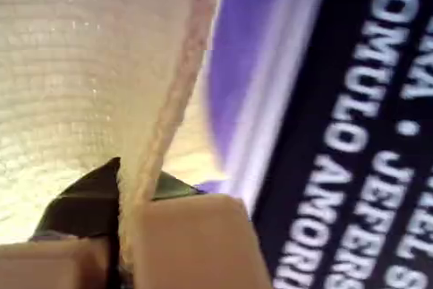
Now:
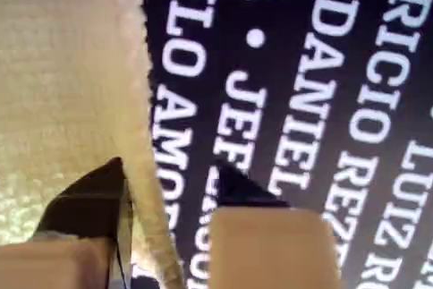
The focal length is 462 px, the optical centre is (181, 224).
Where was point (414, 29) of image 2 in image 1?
out of view
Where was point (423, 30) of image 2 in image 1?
out of view
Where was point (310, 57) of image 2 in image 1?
out of view
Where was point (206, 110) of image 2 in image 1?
[355, 179]
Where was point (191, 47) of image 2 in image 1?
[350, 129]
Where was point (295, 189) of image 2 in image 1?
[426, 256]
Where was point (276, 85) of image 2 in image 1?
[419, 167]
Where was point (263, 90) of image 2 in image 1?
[407, 169]
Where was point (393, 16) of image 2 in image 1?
out of view
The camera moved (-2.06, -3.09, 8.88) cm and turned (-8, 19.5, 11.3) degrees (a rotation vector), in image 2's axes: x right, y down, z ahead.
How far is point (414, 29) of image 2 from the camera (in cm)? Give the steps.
Match in image 1: out of view, so can't triangulate
Depth ≈ 29.1 cm
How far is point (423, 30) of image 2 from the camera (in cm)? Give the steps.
Match in image 1: out of view, so can't triangulate
Depth ≈ 29.0 cm
